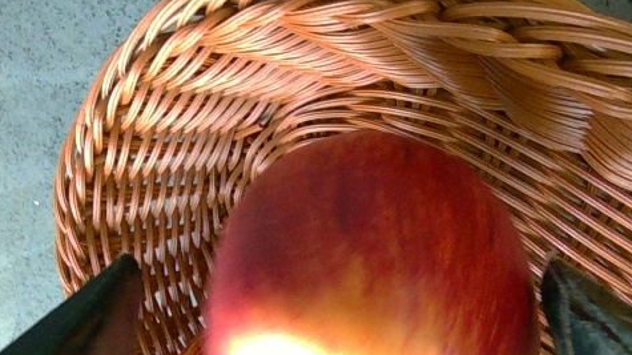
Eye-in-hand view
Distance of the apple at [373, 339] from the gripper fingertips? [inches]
0.7 inches
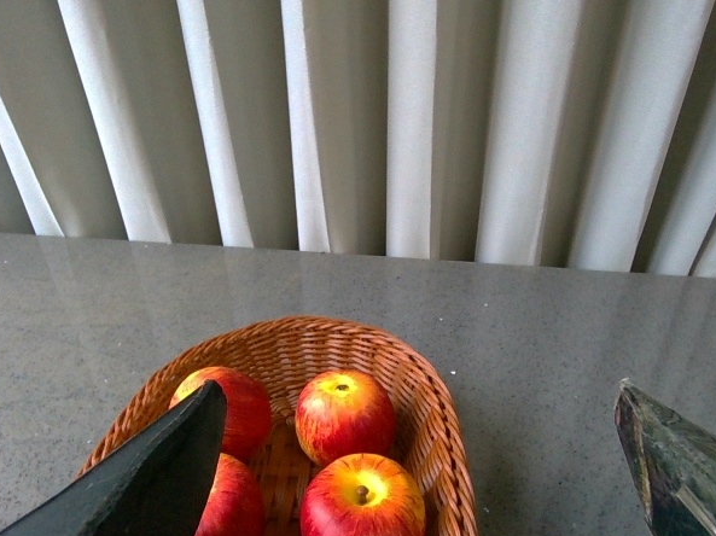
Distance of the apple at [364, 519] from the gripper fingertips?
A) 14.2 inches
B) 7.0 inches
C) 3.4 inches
B
